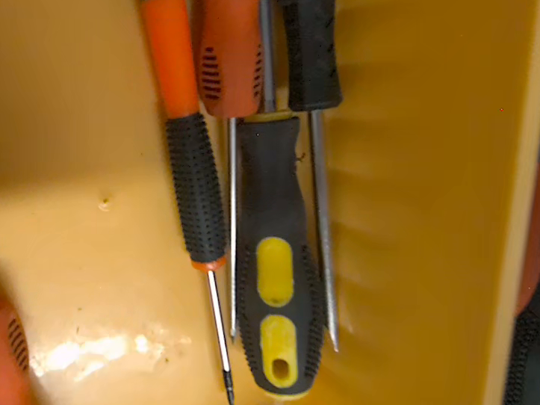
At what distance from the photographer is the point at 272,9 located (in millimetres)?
151

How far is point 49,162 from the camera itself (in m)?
0.13

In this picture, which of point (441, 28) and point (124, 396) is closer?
point (441, 28)

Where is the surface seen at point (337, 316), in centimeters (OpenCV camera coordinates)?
(1.8, 3.3, 17.2)

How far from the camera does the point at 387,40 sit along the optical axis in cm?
14.1

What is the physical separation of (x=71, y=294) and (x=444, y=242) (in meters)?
0.10

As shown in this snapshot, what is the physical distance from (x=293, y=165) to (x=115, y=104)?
5.6 cm

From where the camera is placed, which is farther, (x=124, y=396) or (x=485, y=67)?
(x=124, y=396)

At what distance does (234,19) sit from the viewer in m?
0.14

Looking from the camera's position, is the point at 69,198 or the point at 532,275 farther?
the point at 532,275

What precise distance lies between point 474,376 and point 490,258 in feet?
0.09

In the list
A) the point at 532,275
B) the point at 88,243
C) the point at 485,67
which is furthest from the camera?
the point at 532,275

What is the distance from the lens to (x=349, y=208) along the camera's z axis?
16.2 centimetres

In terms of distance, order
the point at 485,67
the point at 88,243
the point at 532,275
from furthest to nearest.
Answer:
the point at 532,275 > the point at 88,243 > the point at 485,67

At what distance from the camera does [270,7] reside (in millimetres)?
149

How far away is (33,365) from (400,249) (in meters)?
0.11

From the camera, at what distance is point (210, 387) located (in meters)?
0.18

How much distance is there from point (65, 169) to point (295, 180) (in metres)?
0.07

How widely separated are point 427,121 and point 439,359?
5.4cm

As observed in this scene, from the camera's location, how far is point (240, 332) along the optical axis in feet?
0.55

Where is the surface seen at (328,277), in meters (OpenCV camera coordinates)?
(0.015, 0.021, 0.169)

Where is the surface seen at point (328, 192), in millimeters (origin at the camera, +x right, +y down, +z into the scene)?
(15, -3, 168)

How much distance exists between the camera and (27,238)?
0.13m
